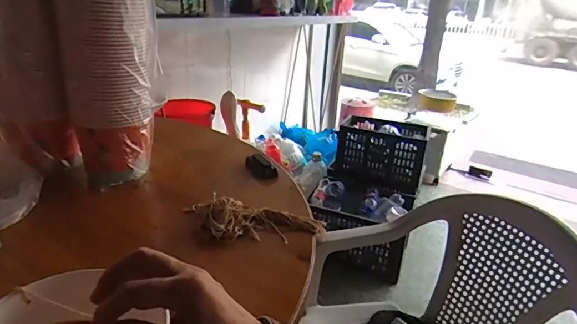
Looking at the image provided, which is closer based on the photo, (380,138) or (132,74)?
(132,74)

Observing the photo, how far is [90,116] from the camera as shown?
81.5 centimetres

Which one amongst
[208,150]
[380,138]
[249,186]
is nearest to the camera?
[249,186]

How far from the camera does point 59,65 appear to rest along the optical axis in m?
0.797

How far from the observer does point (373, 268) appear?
1785mm

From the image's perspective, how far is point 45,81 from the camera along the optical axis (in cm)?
80.0

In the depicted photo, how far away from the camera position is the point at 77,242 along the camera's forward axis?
0.685 meters

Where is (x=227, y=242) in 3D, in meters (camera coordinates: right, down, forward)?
(-0.106, 0.139, 0.698)

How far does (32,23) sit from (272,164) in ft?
1.845

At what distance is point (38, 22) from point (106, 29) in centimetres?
12.8

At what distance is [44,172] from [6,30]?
279 millimetres

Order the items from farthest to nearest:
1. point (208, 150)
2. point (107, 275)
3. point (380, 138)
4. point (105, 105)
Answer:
point (380, 138)
point (208, 150)
point (105, 105)
point (107, 275)

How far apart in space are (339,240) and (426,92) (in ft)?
6.358

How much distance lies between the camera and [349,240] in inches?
40.62

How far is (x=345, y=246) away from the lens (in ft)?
3.408

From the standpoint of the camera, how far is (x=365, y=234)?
1.042 m

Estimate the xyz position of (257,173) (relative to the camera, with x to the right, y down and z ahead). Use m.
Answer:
(-0.076, 0.028, 0.975)

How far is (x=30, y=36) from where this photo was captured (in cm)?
76.0

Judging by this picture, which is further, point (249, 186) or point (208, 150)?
point (208, 150)

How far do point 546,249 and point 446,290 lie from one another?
0.880 ft

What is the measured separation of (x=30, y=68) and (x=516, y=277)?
3.589ft

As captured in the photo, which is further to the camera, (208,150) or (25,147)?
(208,150)

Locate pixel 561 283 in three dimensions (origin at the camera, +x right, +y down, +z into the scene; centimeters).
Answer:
(53.2, 23.6, 78.4)
